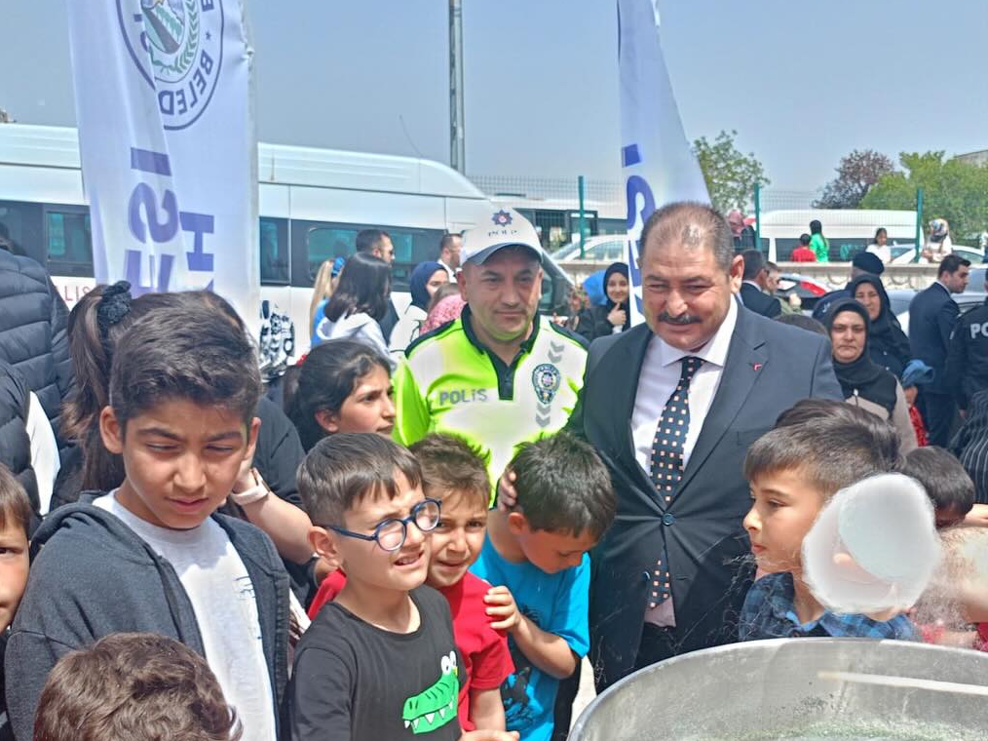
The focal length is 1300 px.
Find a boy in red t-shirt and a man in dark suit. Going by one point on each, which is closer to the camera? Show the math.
Boy in red t-shirt: at (472, 619), depth ≈ 214.0 cm
Man in dark suit: at (682, 444), depth ≈ 252.8 cm
Depths: 214.0 < 252.8
Closer: boy in red t-shirt
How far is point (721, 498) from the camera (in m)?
2.482
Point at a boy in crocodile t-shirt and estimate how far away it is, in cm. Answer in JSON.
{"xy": [379, 678], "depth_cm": 184.7}
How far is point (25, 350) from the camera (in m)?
2.634
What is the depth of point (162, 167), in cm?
254.0
